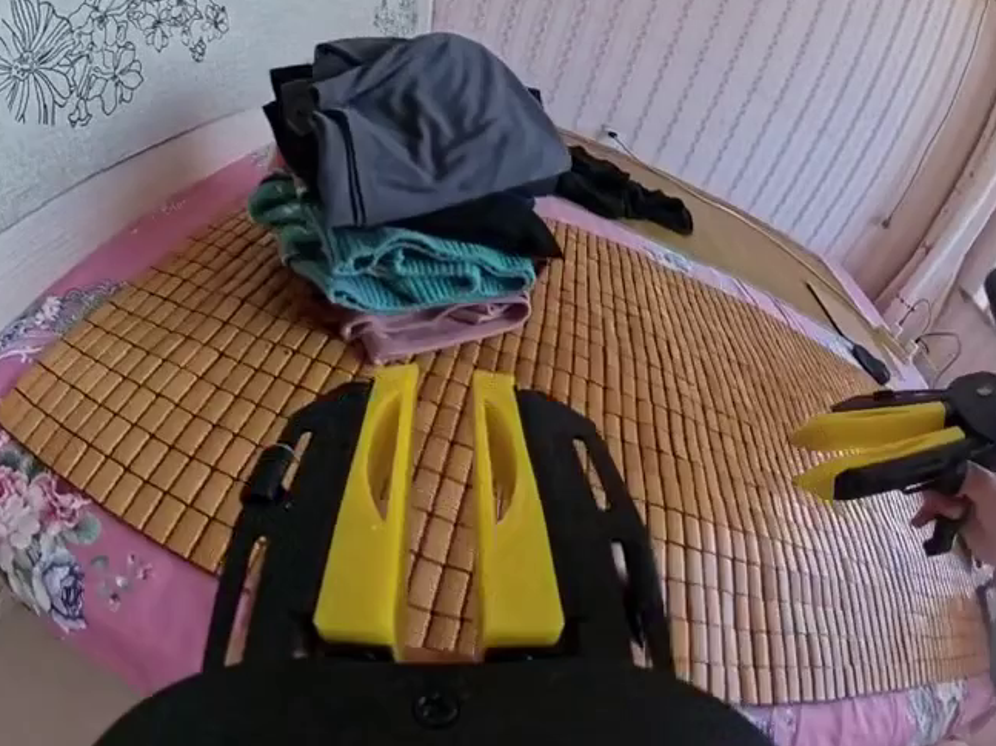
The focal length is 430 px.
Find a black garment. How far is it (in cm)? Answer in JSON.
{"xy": [599, 185], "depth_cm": 113.3}
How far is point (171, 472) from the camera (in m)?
0.37
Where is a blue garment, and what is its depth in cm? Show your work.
Location: (388, 268)
Edges: (367, 312), (396, 226)
Size in pixels = sqrt((396 - 367)**2 + (312 - 226)**2) = 91 px
Actual size ~ 9.9 cm
Depth = focal length * actual size / size in pixels = 430 * 9.9 / 91 = 46.8 cm
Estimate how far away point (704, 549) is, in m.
0.44
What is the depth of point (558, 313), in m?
0.70
